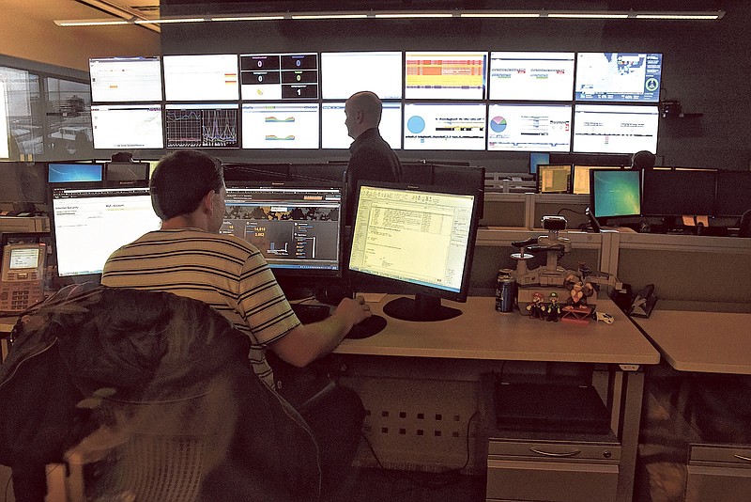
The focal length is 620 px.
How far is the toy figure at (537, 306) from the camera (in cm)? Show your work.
Endpoints: (535, 291), (535, 318)
Physical size: about 8.3 cm
Size in the image = 318 - 291 = 27 px
Distance from the camera = focal length * physical size / size in the image = 620 * 8.3 / 27 = 190.6 cm
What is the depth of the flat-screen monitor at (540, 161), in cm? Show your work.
Endpoints: (535, 152), (535, 174)
Physical size: about 24.0 cm
Size in the image = 174 - 152 = 22 px
Distance from the camera = focal length * physical size / size in the image = 620 * 24.0 / 22 = 676.4 cm
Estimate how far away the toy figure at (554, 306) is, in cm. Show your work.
Endpoints: (554, 292), (553, 321)
Physical size: about 8.9 cm
Size in the image = sqrt((554 - 553)^2 + (321 - 292)^2) = 29 px
Distance from the camera = focal length * physical size / size in the image = 620 * 8.9 / 29 = 190.3 cm
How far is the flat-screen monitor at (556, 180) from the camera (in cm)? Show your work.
Endpoints: (536, 179), (570, 179)
Physical size: about 30.8 cm
Size in the image = 570 - 536 = 34 px
Distance from the camera = focal length * physical size / size in the image = 620 * 30.8 / 34 = 561.6 cm
